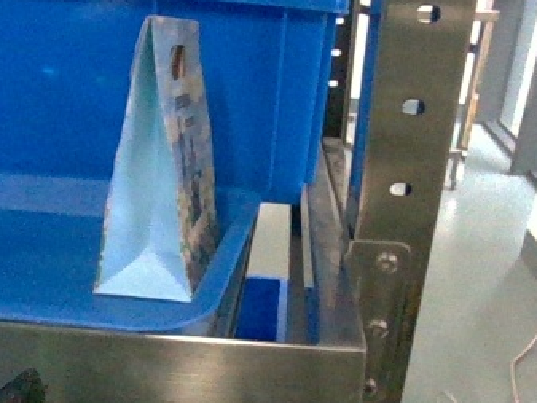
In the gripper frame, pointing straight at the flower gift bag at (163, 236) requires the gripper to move down.
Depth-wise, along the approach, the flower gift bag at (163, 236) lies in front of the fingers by 23.0 centimetres.
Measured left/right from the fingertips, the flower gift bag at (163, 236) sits 6.4 centimetres to the left.
